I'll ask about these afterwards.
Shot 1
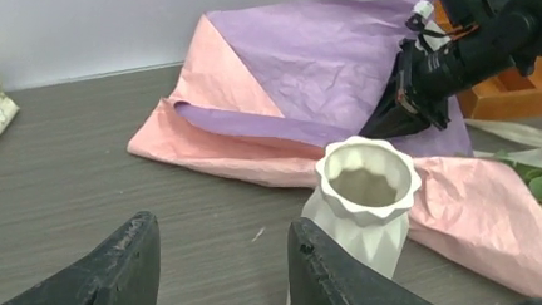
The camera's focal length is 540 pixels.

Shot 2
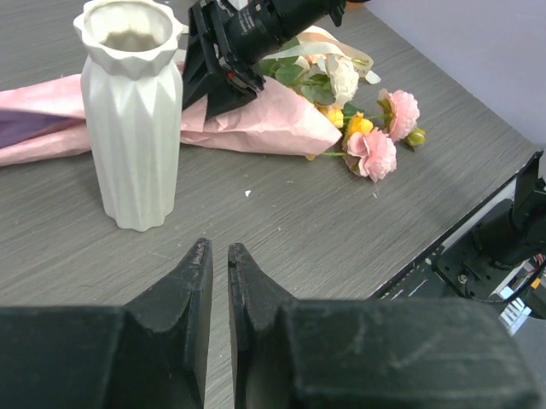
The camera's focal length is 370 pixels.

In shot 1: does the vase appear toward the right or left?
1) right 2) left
1) right
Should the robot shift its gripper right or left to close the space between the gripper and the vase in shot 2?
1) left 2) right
1) left
